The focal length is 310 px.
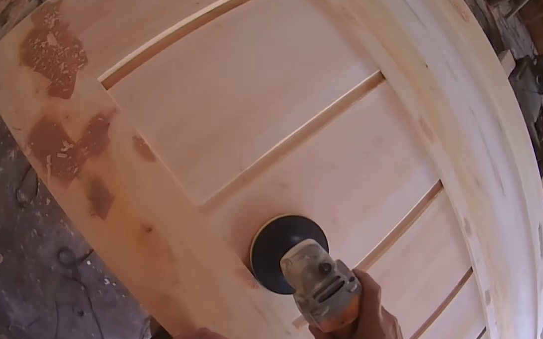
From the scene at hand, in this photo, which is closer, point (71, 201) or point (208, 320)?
point (71, 201)

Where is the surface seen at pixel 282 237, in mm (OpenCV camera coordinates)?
(16, 91, 409)

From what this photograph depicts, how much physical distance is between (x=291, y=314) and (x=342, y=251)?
11.6 cm

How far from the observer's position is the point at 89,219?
0.321 m

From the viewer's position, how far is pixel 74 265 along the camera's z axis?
1.040 metres

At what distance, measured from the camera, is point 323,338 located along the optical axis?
0.310 m

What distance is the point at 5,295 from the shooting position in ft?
3.048

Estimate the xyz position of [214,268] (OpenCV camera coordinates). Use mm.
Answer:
(-71, 124, 364)

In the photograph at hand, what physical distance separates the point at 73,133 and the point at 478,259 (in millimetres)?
738

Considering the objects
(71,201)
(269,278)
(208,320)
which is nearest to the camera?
(71,201)

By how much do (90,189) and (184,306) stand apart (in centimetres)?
19.1

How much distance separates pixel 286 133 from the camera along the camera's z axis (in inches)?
16.17

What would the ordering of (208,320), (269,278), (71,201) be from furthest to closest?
(269,278) → (208,320) → (71,201)

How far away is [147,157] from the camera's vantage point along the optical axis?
0.347 meters

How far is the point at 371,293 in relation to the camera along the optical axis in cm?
29.9

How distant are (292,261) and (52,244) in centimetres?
119.2

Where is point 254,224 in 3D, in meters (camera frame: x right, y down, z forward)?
(-0.021, 0.069, 0.385)

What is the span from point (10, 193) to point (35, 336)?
0.681 m

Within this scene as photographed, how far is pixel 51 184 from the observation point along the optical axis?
30.6 cm

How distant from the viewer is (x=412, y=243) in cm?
47.4

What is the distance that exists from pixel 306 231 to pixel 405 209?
0.591 ft

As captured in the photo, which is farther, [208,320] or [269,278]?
[269,278]
